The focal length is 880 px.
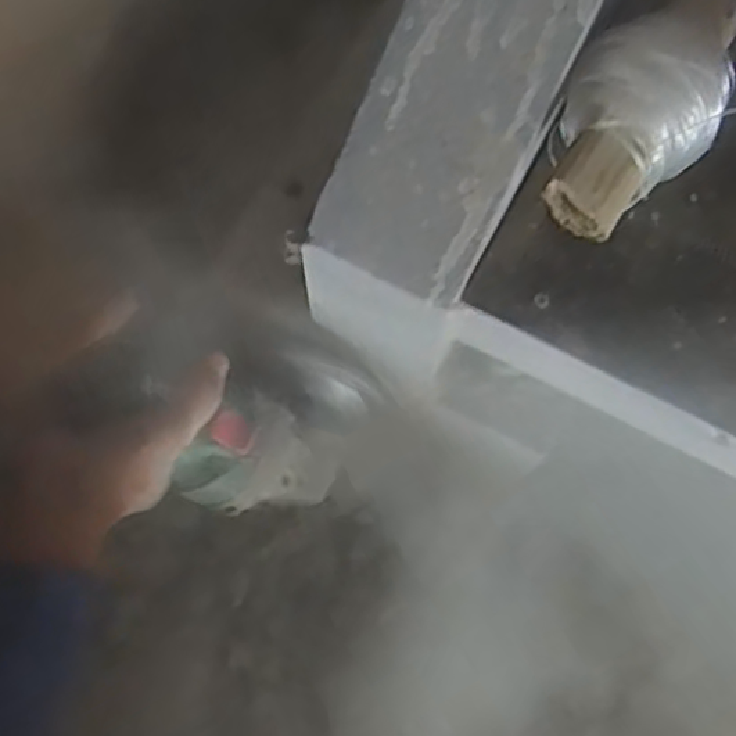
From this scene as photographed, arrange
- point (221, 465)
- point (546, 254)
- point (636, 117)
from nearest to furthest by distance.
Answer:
1. point (636, 117)
2. point (546, 254)
3. point (221, 465)

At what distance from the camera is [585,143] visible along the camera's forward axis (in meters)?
0.411

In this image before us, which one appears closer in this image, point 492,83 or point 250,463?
point 492,83

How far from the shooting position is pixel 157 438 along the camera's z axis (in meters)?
0.464

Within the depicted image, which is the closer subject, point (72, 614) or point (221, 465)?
point (221, 465)

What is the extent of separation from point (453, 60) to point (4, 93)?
292mm

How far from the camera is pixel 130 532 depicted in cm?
61.4

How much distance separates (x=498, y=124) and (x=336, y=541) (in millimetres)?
331

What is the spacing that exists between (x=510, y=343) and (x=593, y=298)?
0.047m

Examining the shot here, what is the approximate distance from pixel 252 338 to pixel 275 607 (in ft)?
0.674

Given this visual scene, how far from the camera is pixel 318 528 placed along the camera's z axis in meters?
0.628

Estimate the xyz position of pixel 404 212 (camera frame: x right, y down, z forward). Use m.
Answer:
(0.018, -0.076, 0.431)

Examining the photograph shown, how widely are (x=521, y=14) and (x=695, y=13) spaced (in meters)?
0.092

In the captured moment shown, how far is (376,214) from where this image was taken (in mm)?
435

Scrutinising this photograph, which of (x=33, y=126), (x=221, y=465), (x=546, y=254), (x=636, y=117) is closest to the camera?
(x=636, y=117)

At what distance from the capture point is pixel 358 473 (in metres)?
0.633

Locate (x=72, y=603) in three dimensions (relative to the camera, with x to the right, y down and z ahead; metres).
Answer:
(-0.204, 0.162, 0.604)

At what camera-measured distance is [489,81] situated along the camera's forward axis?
16.26 inches

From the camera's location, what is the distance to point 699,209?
452 millimetres

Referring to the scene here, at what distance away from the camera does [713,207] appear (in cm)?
45.3

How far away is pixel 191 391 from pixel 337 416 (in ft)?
0.335

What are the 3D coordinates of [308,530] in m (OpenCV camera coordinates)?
(-0.043, 0.116, 0.628)

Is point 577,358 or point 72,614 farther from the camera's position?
point 72,614
